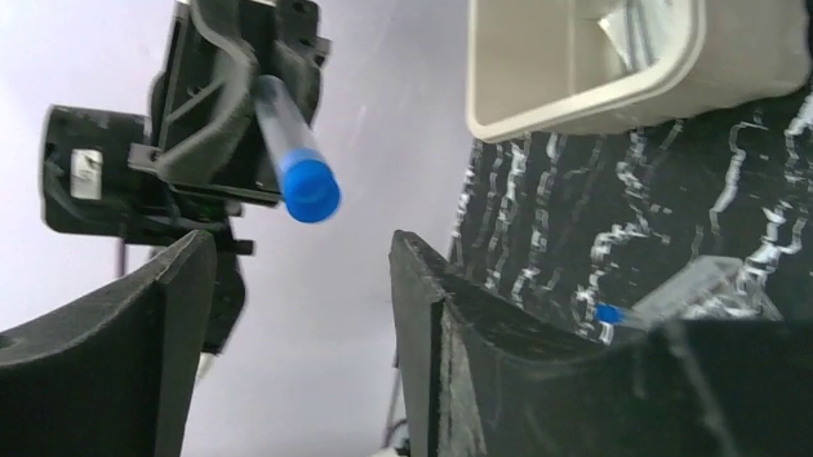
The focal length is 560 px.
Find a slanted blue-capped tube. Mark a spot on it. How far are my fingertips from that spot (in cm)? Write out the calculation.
Where the fingertips would meet: pixel (299, 243), depth ~ 14.9 cm
Slanted blue-capped tube: pixel (306, 178), depth ~ 12.4 cm
Ahead = object depth - fingertip depth = 12.4 - 14.9 = -2.5 cm
Right of the fingertips ~ 0.3 cm
Down from the fingertips ~ -1.7 cm
Distance = sqrt(ahead**2 + right**2 + down**2) = sqrt((-2.5)**2 + 0.3**2 + (-1.7)**2) = 3.0 cm
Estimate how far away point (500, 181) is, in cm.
67.6
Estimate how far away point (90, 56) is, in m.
0.63
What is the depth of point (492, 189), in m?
0.69
